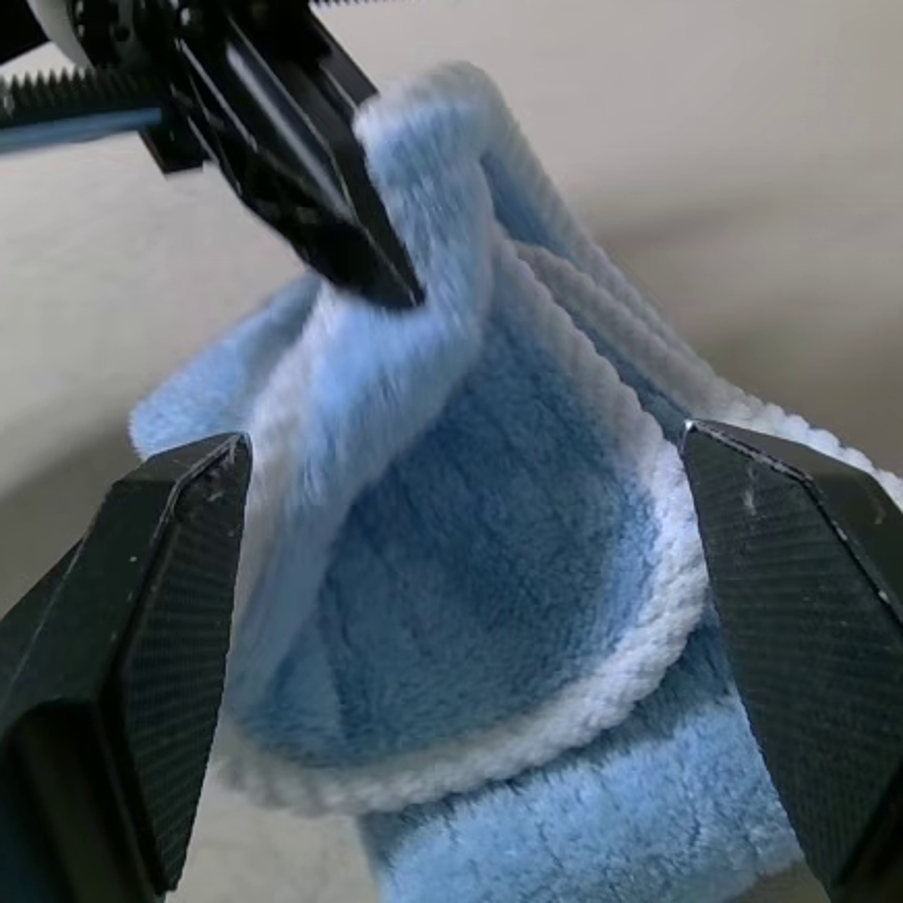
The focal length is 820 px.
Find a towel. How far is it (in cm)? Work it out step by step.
Location: (477, 665)
Edge pixels: (286, 806), (696, 356)
Size in pixels = sqrt((696 - 286)^2 + (806 - 356)^2) = 609 px
Real size: about 10.5 cm
Distance from the camera = focal length * real size / size in pixels = 820 * 10.5 / 609 = 14.1 cm
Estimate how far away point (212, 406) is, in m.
0.161
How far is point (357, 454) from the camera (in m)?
0.123
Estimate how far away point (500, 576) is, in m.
0.136
